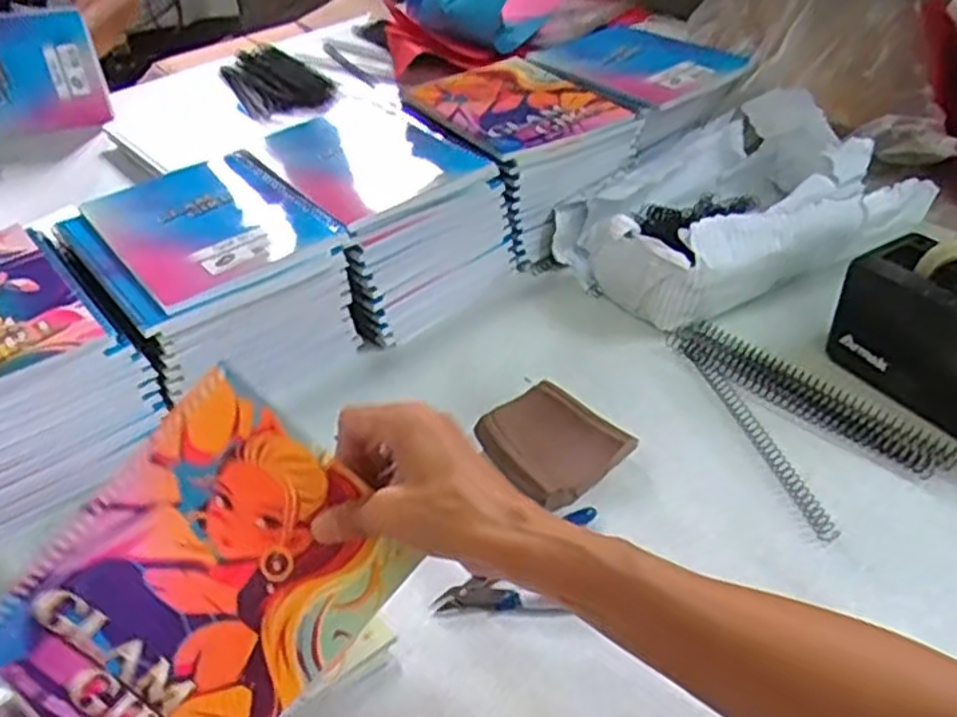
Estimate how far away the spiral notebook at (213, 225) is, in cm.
65.5
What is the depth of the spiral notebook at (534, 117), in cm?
79.6
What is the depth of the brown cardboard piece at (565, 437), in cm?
58.1
